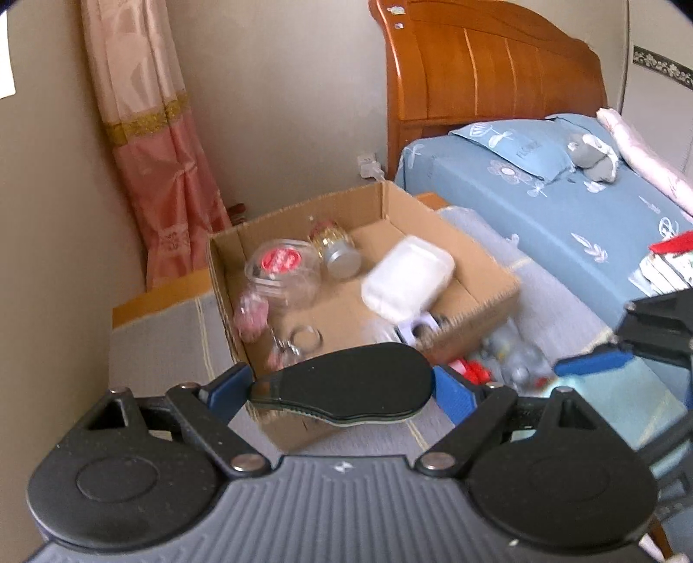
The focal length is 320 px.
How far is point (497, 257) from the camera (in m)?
0.41
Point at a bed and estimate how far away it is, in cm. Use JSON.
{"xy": [563, 208], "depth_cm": 70.3}
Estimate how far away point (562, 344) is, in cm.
29.7
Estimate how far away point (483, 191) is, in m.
0.78
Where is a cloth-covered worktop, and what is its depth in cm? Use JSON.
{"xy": [165, 342], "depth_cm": 32.9}
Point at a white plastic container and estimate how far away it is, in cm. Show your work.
Location: (407, 277)
Opposite edges: (383, 259), (433, 301)
Apparent size = √((433 - 383)² + (301 - 259)²) = 65 px
True size ≈ 6.5 cm
Distance from the camera = focal length × true size / apparent size = 320 × 6.5 / 65 = 32.0 cm
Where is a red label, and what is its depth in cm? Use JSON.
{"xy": [280, 259], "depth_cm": 34.0}
